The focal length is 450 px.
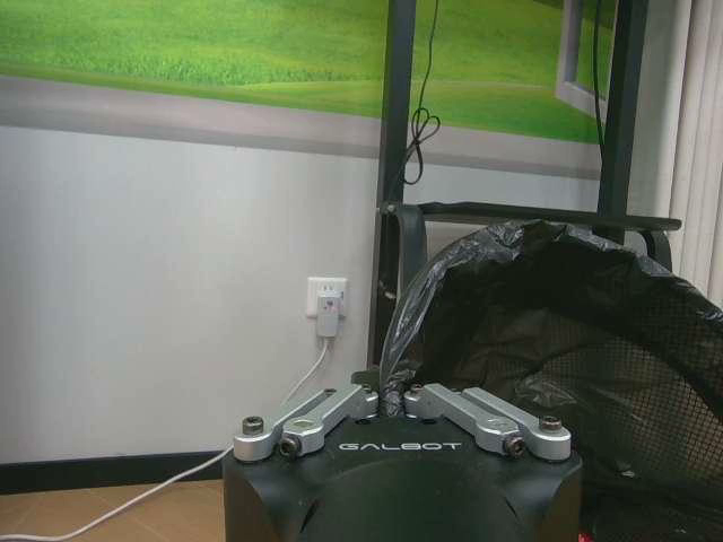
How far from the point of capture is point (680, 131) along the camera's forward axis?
0.95 m

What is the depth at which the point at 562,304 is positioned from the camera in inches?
10.54

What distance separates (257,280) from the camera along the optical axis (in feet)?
2.99

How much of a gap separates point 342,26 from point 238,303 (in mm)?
601

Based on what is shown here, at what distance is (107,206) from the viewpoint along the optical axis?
0.83 meters

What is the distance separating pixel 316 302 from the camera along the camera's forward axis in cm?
93.3

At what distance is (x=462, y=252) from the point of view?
0.721ft

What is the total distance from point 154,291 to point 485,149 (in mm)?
765

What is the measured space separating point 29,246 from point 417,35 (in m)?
0.87

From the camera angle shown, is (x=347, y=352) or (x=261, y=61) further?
(x=347, y=352)

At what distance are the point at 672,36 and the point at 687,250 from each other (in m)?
0.46

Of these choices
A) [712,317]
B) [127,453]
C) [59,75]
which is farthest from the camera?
[127,453]

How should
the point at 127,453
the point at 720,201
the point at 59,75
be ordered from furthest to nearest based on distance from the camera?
the point at 720,201, the point at 127,453, the point at 59,75

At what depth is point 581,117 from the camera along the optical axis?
3.436 feet

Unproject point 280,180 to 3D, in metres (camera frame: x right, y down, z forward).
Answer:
(-0.164, -0.196, 0.902)

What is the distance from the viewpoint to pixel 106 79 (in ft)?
2.65

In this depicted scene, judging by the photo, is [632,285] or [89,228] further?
[89,228]

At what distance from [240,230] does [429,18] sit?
601mm

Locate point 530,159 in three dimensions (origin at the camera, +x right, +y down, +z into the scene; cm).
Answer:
(39.2, -27.1, 102.7)

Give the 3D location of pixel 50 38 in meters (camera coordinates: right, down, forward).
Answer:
(-0.551, -0.421, 0.782)

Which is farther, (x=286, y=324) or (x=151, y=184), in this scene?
(x=286, y=324)

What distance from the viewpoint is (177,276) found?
87.6 centimetres

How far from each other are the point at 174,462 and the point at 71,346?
306 millimetres
